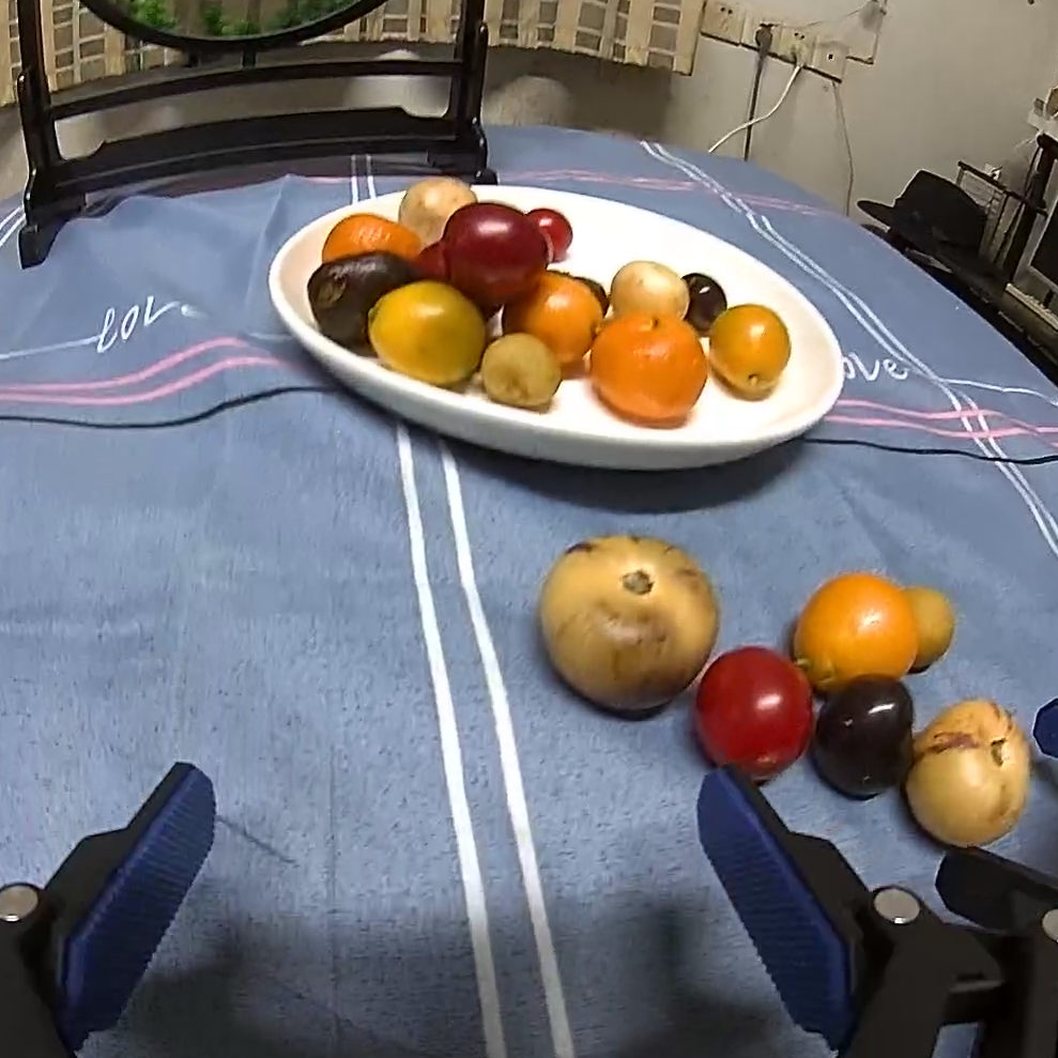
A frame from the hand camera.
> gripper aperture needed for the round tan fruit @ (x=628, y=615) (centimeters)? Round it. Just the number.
4
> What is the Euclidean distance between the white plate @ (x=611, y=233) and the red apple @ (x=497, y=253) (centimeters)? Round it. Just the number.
18
